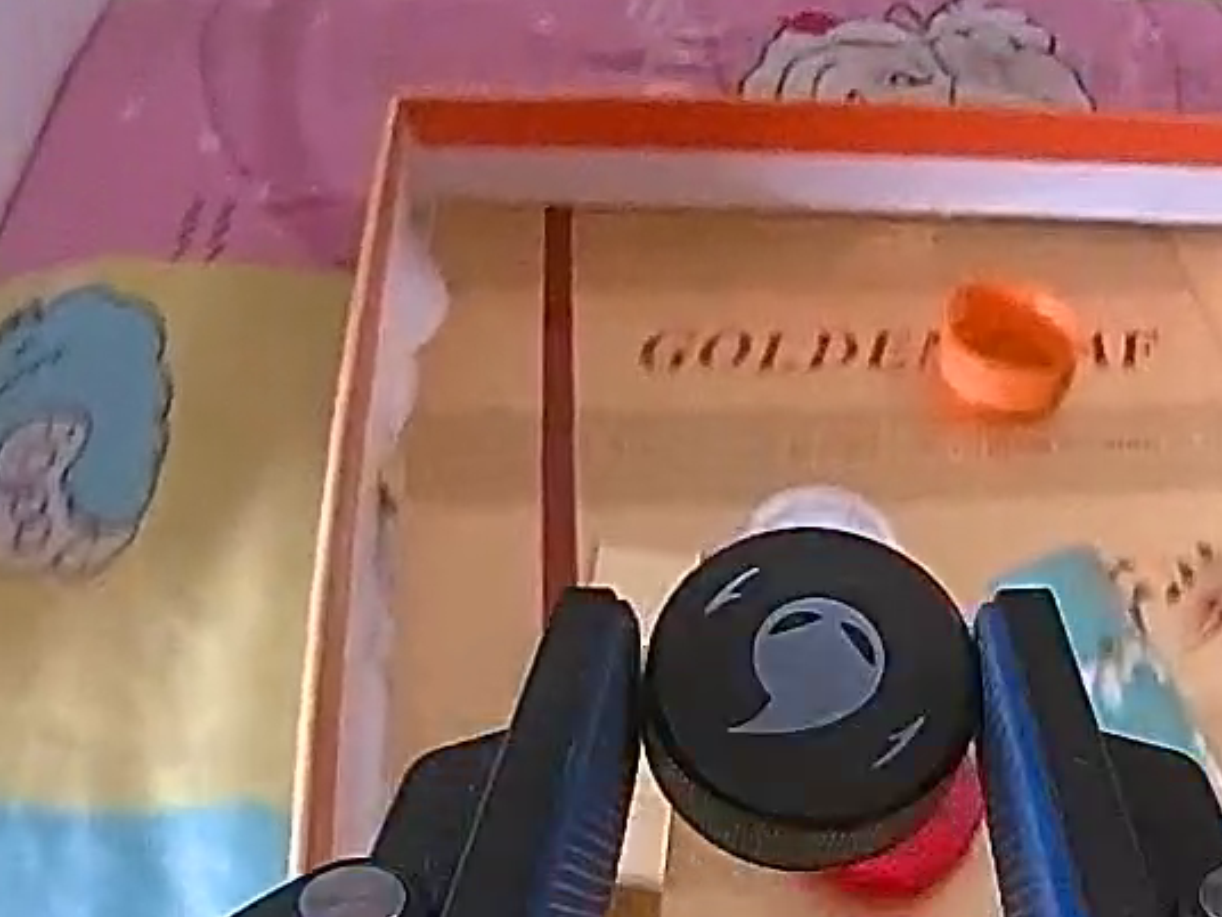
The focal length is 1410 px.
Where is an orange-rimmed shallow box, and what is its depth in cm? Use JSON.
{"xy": [618, 322], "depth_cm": 29.4}
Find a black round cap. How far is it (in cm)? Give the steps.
Location: (810, 703)
Edges: (810, 528), (810, 870)
Apparent size = 870 - 528 = 342 px
True size ≈ 3.0 cm
Distance = focal length × true size / apparent size = 1410 × 3.0 / 342 = 12.4 cm
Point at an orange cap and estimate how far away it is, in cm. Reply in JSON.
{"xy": [1013, 343], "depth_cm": 30.0}
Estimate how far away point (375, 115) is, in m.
0.338
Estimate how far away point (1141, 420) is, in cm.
28.9
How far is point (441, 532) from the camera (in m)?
0.246
